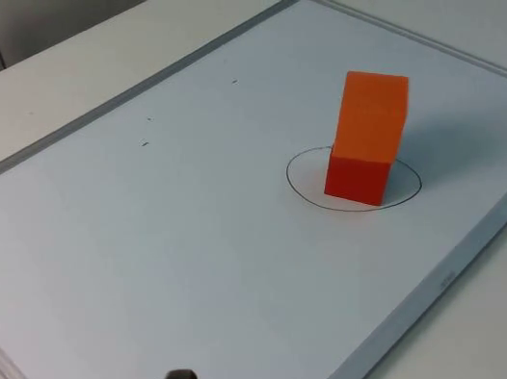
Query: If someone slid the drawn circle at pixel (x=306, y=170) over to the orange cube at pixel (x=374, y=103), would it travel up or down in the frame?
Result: up
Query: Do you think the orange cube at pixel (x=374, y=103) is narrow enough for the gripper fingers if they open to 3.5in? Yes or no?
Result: yes
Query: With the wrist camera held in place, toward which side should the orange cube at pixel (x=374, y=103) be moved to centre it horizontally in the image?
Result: left
